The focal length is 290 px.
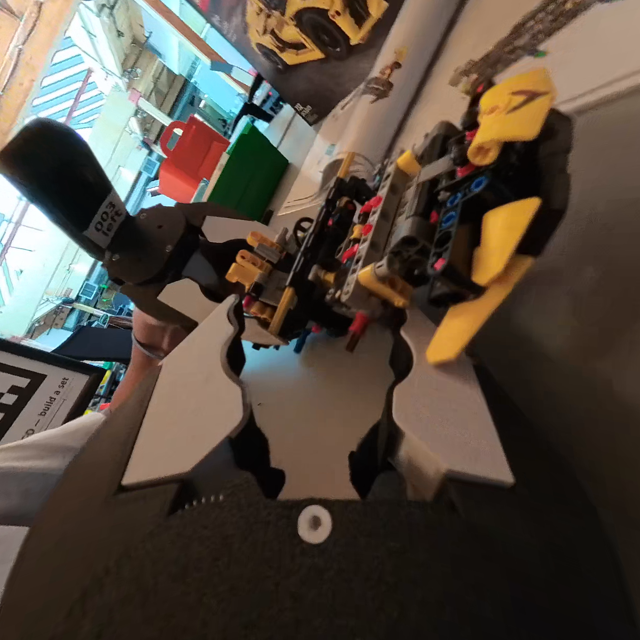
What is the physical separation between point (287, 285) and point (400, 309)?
0.05 metres

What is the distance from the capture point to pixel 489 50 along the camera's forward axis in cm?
20.9

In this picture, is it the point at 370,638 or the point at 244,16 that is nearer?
the point at 370,638

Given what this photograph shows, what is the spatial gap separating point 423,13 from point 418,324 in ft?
1.02

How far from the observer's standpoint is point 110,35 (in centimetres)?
468.1

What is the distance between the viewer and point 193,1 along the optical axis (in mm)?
430

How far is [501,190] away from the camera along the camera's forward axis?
76 millimetres

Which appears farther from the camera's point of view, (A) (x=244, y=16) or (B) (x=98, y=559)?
(A) (x=244, y=16)

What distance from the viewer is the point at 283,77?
1.560 feet

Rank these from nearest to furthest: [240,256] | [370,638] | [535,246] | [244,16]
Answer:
[370,638] → [535,246] → [240,256] → [244,16]

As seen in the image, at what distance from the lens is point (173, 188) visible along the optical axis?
143.5cm

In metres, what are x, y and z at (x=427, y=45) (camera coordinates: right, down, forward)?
(0.094, -0.239, 0.256)

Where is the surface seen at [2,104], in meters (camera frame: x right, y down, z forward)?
(-3.994, -2.710, 3.709)

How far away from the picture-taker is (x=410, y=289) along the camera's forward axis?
0.363 ft

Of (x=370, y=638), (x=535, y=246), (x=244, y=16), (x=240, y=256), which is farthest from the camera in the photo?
(x=244, y=16)

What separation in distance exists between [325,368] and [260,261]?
8.8 centimetres

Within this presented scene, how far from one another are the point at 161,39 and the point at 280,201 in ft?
22.79

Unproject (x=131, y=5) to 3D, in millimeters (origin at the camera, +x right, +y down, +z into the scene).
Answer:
(-3089, -5182, 4872)

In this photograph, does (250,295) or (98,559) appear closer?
(98,559)

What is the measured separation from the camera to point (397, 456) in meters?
0.07

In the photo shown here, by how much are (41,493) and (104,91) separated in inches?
278.40

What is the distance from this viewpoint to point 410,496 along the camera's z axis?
70mm

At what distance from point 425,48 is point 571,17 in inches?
4.89
